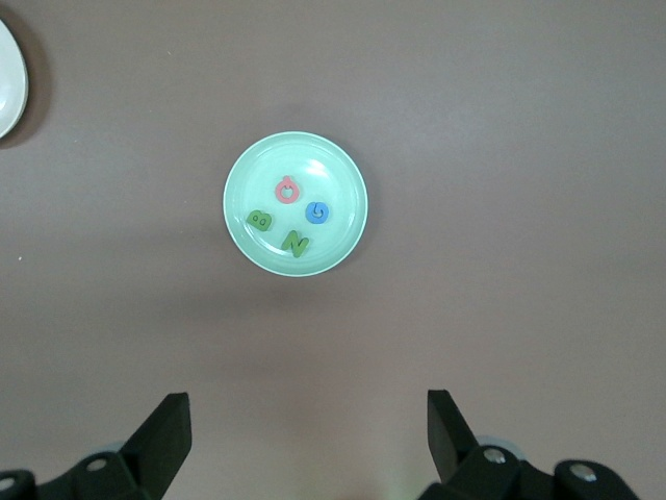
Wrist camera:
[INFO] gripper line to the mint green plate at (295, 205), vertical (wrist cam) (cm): 7.7 up
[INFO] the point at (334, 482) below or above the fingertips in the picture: below
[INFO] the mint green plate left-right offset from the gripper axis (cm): 4.2 to the left
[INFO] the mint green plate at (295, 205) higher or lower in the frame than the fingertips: higher
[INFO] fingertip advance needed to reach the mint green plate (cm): 42.1
